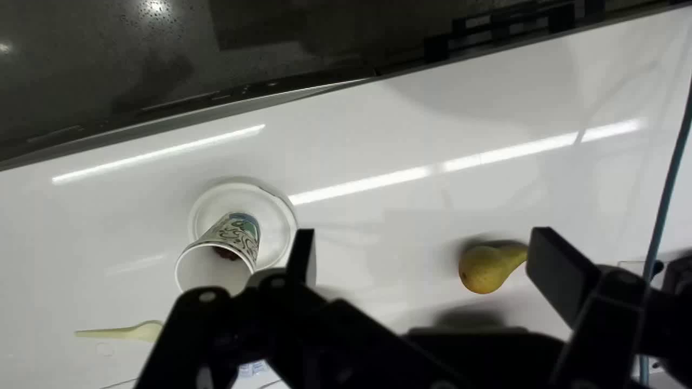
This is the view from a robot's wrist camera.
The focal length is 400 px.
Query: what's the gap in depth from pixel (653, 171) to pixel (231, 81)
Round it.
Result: 81 centimetres
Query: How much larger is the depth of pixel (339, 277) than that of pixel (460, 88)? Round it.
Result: 10 centimetres
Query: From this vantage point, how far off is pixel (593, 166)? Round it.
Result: 53 centimetres
